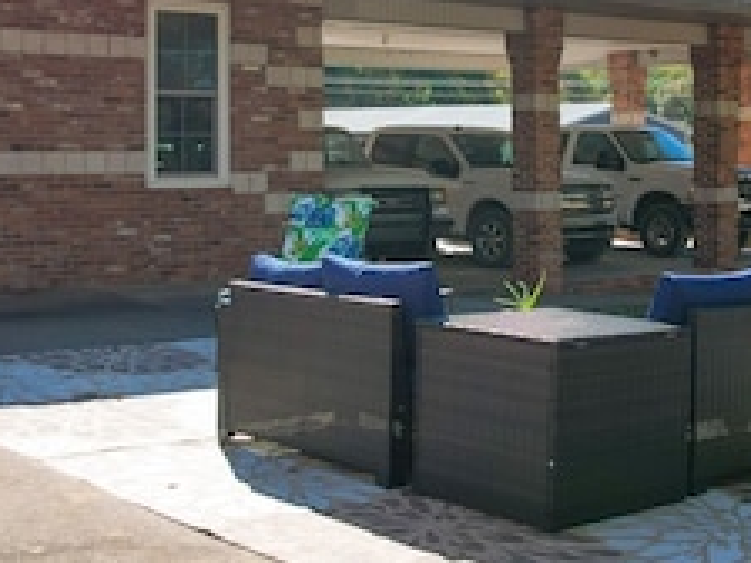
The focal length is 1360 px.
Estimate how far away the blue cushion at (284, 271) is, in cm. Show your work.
Edges: (248, 266), (322, 276)
True span ≈ 38.5 cm
Span in pixels = √((322 − 248)² + (276 − 266)²) = 75 px
Depth = focal length × true span ÷ span in pixels = 1360 × 38.5 ÷ 75 = 698.1 cm
